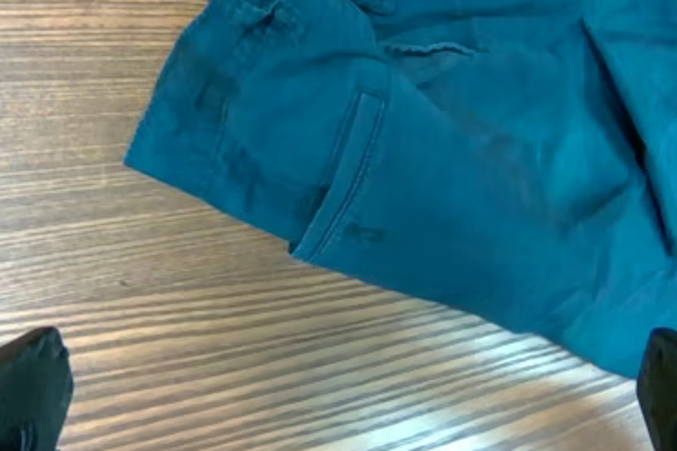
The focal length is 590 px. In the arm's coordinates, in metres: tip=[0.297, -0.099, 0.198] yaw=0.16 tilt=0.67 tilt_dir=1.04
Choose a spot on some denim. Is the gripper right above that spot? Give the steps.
Denim: pixel (464, 102)
Going straight down, the gripper lands at: (155, 233)
Gap right in the picture ≈ 0.173 m
Gap up in the picture ≈ 0.074 m
Picture right, in the arm's axes = (cos(yaw), sin(yaw)) = (cos(0.16), sin(0.16)) = (0.987, 0.159)
Picture up, in the arm's axes = (-sin(yaw), cos(yaw)) = (-0.159, 0.987)
Move = gap right · picture right + gap up · picture up = 0.173 · (0.987, 0.159) + 0.074 · (-0.159, 0.987) = (0.159, 0.101) m
Target = tip + move = (0.297, -0.099) + (0.159, 0.101) = (0.456, 0.002) m
Length of the move = √(0.159² + 0.101²) = 0.188 m
Lined up (within 0.02 m)? 0.188 ≥ 0.02, so no
